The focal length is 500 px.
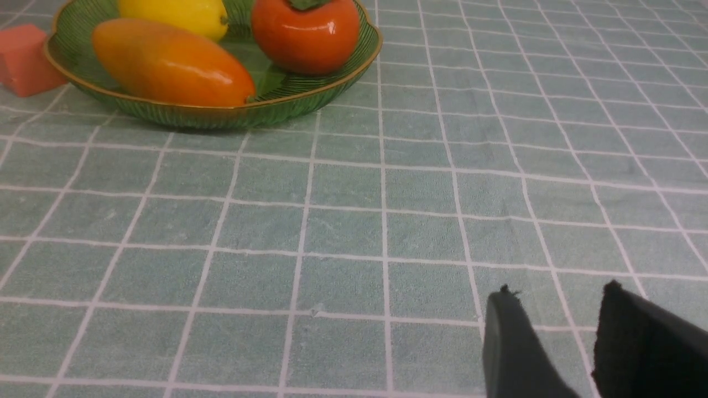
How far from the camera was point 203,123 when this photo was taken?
0.33 metres

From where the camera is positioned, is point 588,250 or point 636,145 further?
point 636,145

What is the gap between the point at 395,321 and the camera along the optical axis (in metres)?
0.25

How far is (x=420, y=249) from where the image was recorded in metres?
0.29

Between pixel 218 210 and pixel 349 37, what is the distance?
0.604ft

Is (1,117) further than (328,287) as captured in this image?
Yes

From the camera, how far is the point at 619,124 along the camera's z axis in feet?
1.34

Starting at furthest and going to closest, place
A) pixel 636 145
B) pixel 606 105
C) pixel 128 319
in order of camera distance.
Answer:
1. pixel 606 105
2. pixel 636 145
3. pixel 128 319

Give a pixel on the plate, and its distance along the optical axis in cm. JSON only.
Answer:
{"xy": [221, 113], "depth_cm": 32.0}

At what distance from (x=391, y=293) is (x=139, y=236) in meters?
0.14

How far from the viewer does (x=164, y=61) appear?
0.32 metres

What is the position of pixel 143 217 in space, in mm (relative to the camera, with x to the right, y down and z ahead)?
(-127, 5, 290)

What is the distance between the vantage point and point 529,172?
0.35m

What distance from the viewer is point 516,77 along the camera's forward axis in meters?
0.45

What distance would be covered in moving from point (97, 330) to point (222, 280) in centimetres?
6.0

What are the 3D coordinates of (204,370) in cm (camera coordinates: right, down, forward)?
(-7.1, 7.2, 22.5)

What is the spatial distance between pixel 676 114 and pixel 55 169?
473mm

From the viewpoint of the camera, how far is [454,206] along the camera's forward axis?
319 mm
